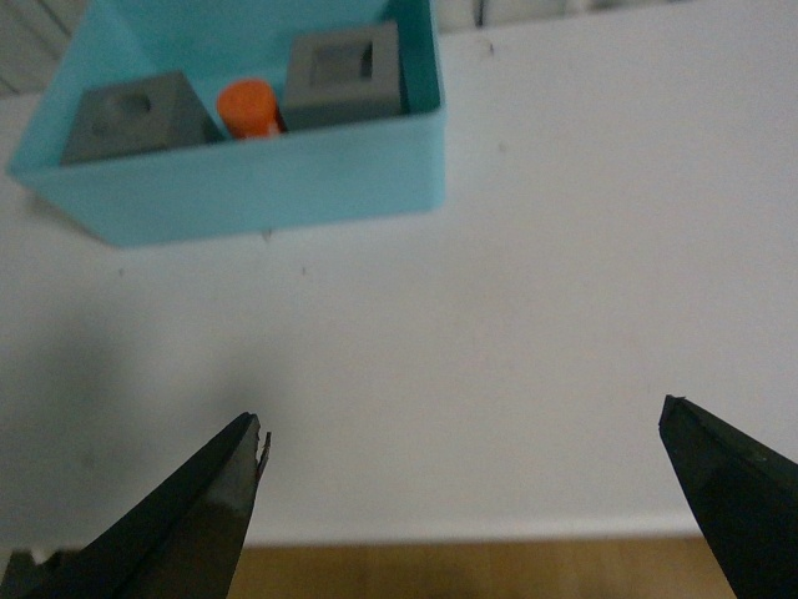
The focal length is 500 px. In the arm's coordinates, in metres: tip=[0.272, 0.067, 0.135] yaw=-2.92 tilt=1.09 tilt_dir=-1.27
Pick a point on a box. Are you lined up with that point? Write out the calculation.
Box: pixel (375, 167)
Going straight down, the gripper lands at: (469, 545)
Gap right in the picture ≈ -0.048 m
Gap up in the picture ≈ 0.233 m
Picture right, in the arm's axes = (cos(yaw), sin(yaw)) = (cos(-2.92), sin(-2.92)) = (-0.976, -0.220)
Picture up, in the arm's axes = (-sin(yaw), cos(yaw)) = (0.220, -0.976)
Move = gap right · picture right + gap up · picture up = -0.048 · (-0.976, -0.220) + 0.233 · (0.220, -0.976) = (0.098, -0.217) m
Goal = tip + move = (0.272, 0.067) + (0.098, -0.217) = (0.370, -0.150) m
Distance to move = √(0.098² + (-0.217)²) = 0.238 m
Lined up (within 0.02 m)? 0.238 ≥ 0.02, so no
